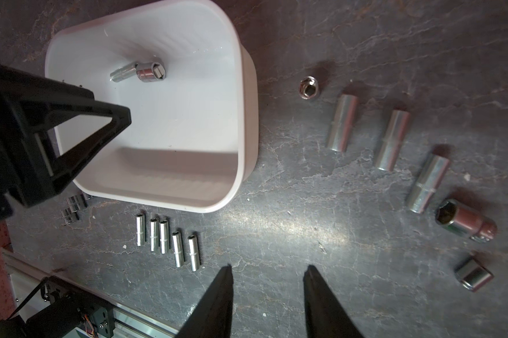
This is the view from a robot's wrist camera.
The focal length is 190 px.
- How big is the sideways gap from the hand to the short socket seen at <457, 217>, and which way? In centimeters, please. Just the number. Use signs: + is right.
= 14.8
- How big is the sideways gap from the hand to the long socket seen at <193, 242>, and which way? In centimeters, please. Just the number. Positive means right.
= -10.1
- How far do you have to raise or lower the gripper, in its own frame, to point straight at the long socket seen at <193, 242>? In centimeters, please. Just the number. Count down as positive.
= 11.5
